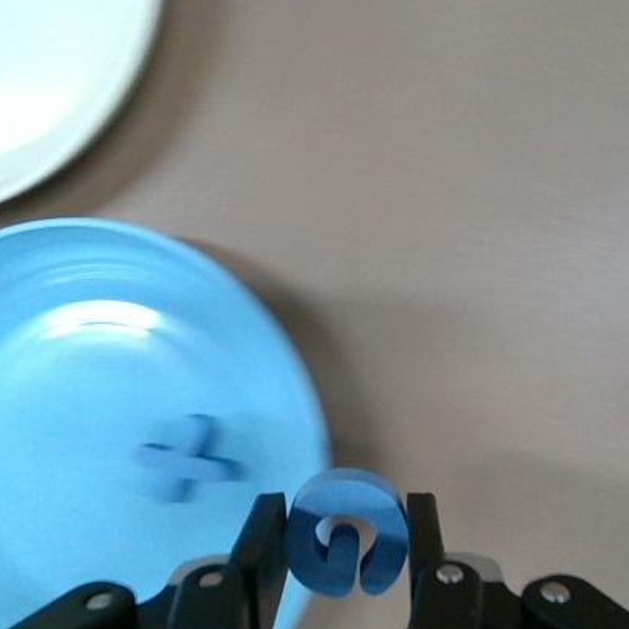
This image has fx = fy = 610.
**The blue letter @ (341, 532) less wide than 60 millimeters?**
yes

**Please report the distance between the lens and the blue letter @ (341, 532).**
5.9 inches

